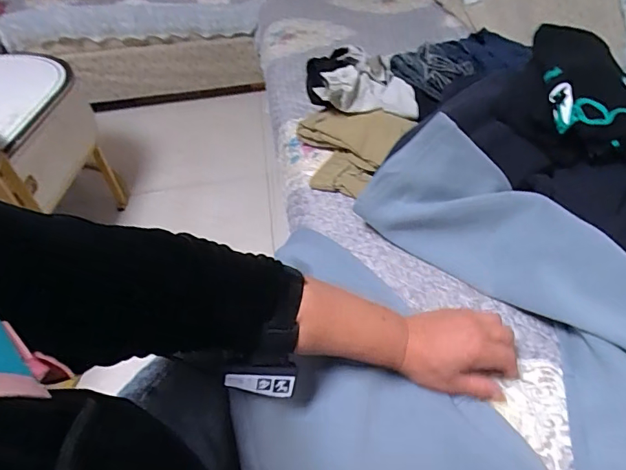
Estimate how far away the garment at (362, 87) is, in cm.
81.4
